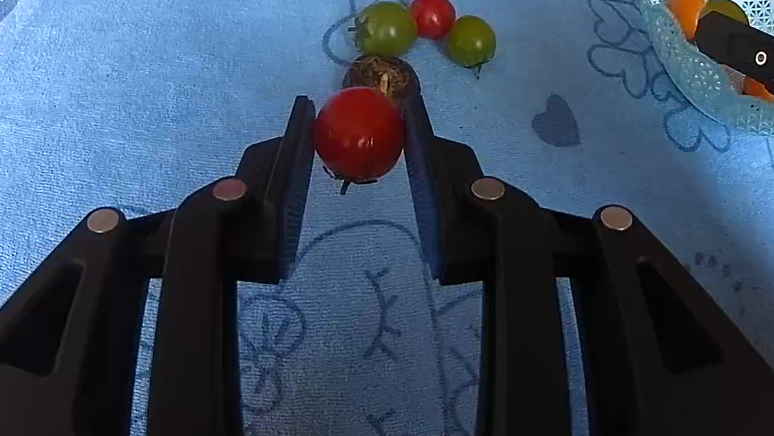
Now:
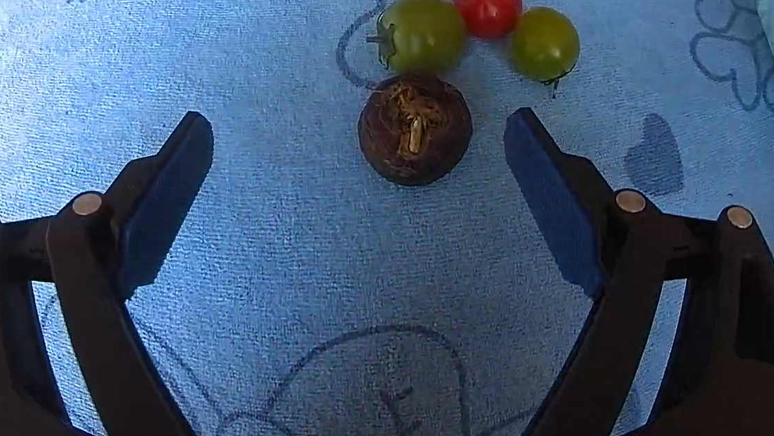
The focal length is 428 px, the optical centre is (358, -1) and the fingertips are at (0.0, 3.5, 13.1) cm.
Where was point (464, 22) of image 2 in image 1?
[415, 23]
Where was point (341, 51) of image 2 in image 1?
[325, 41]
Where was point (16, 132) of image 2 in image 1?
[58, 90]
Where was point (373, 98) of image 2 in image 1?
[352, 67]
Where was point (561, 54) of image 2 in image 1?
[483, 46]
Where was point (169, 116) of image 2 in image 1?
[198, 79]
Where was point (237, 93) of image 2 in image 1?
[250, 65]
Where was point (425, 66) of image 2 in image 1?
[387, 51]
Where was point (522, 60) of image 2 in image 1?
[455, 51]
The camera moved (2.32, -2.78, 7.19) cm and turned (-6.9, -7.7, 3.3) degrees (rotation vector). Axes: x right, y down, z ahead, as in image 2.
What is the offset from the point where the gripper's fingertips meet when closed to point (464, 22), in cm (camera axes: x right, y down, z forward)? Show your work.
In image 1: (415, 23)
Lens distortion: small
Without the rotation = (415, 23) rotated by (6.9, 7.7, -3.3) degrees = (475, -34)
Parallax in y = -34 − 22 = -56 px
Pixels from centre = -34 − (-1) = -33 px
Depth = (focal length × move down − pixels from centre × move ahead) / parallax = (428 × (-2.78) − (-33) × 7.19) / (-56) = (-1189.84 − (-237.27)) / (-56) = -952.57 / (-56) = 17.0 cm
Right of the camera = (x − centre x) × depth / focal length = (464 − 358) × 17.0 / 428 = 4.2 cm
Down from the camera = (y − centre y) × depth / focal length = (22 − (-1)) × 17.0 / 428 = 0.9 cm
Offset = (right, down, depth) − fingertips = (4.2, 0.9, 17.0) − (0.0, 3.5, 13.1) = (4.2, -2.6, 3.9) cm
If I closed now, would that point be between the fingertips? no
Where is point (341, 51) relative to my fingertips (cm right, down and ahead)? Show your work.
In image 1: (325, 41)
Lens distortion: small
Without the rotation = (325, 41) rotated by (6.9, 7.7, -3.3) degrees = (384, -11)
Parallax in y = -11 − 51 = -62 px
Pixels from centre = -11 − (-1) = -10 px
Depth = (focal length × move down − pixels from centre × move ahead) / parallax = (428 × (-2.78) − (-10) × 7.19) / (-62) = (-1189.84 − (-71.9)) / (-62) = -1117.94 / (-62) = 18.0 cm
Right of the camera = (x − centre x) × depth / focal length = (341 − 358) × 18.0 / 428 = -0.7 cm
Down from the camera = (y − centre y) × depth / focal length = (51 − (-1)) × 18.0 / 428 = 2.2 cm
Offset = (right, down, depth) − fingertips = (-0.7, 2.2, 18.0) − (0.0, 3.5, 13.1) = (-0.7, -1.3, 4.9) cm
If I closed now, would that point be between the fingertips? no
